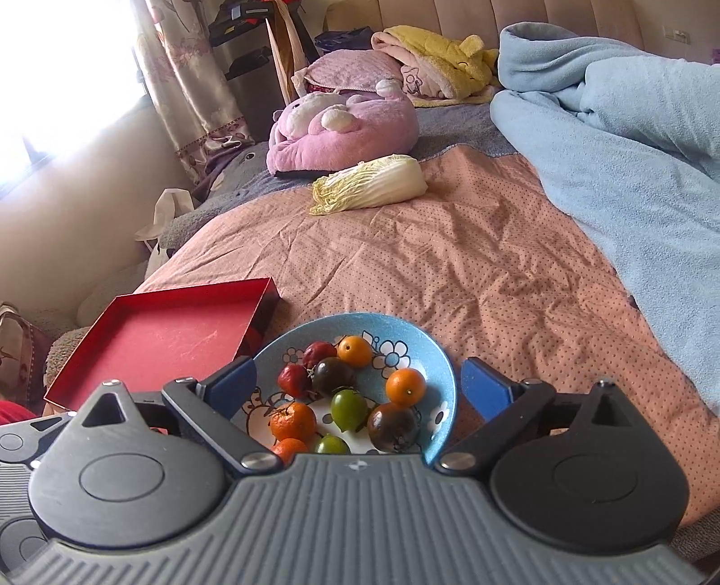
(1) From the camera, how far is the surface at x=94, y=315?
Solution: 93.4 centimetres
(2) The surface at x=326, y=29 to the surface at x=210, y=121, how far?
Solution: 87.4 centimetres
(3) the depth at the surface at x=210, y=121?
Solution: 142.3 centimetres
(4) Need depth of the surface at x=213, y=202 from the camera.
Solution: 110.3 centimetres
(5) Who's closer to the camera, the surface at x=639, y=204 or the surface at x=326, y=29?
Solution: the surface at x=639, y=204
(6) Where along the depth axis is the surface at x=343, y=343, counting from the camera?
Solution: 30.7 centimetres
